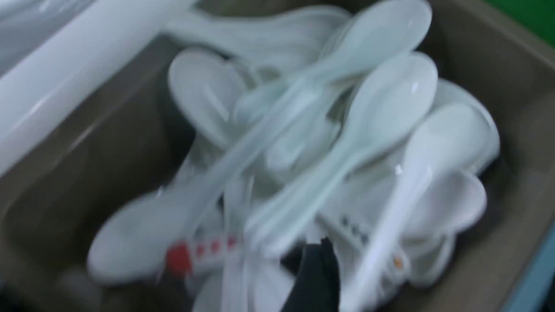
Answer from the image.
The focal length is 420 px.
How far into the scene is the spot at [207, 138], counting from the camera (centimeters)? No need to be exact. 24 centimeters.
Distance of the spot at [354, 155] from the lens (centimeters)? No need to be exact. 24 centimeters.
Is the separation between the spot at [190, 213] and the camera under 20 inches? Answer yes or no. Yes.
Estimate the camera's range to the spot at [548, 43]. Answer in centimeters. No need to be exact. 28 centimeters.
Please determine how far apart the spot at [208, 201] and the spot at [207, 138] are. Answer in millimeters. 36 millimeters.
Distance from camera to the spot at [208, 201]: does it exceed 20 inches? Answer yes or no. No.
